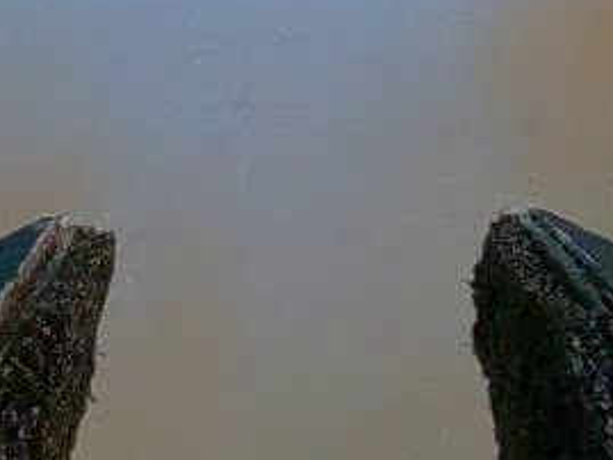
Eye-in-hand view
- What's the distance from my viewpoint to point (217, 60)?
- approximately 36.3 cm
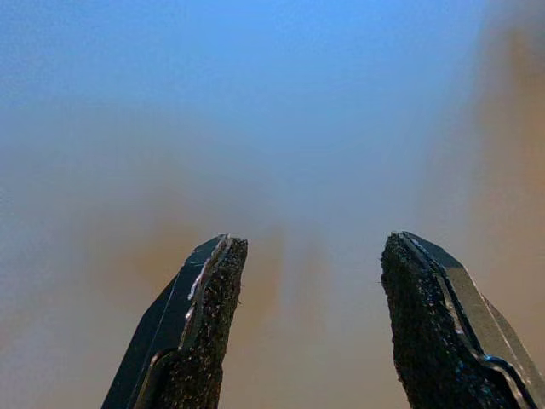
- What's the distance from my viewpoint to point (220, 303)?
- approximately 8.7 cm
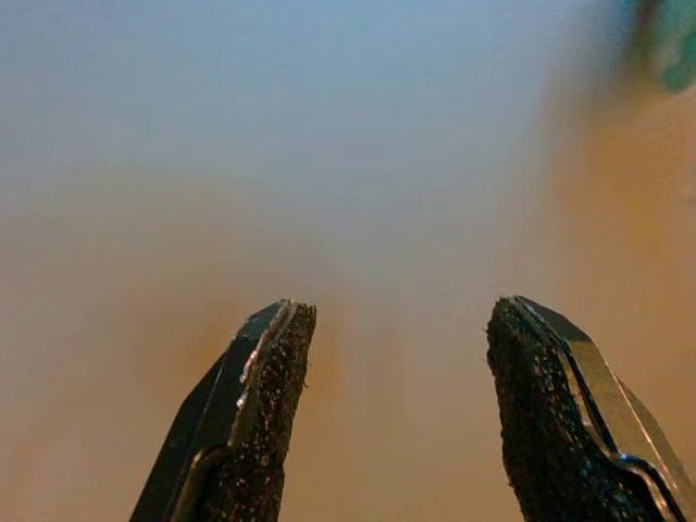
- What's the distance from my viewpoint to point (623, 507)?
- approximately 6.1 cm
